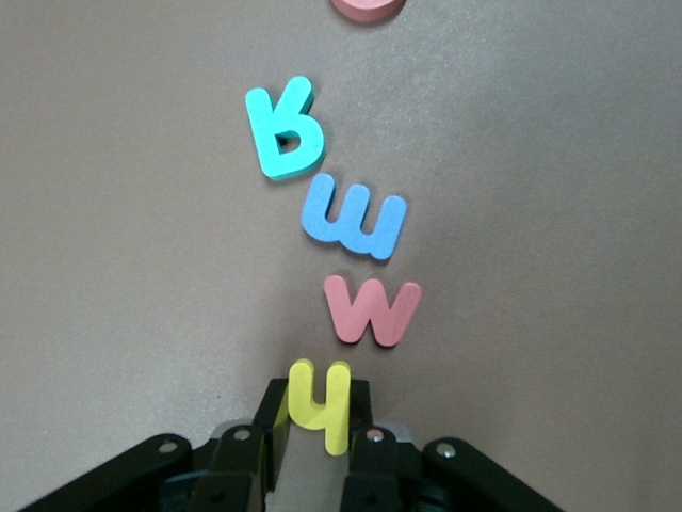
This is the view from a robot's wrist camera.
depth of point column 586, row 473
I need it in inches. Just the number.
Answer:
6.0
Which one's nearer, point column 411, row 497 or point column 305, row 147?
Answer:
point column 411, row 497
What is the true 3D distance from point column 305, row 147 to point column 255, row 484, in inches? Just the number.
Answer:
4.4
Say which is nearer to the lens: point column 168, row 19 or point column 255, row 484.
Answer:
point column 255, row 484
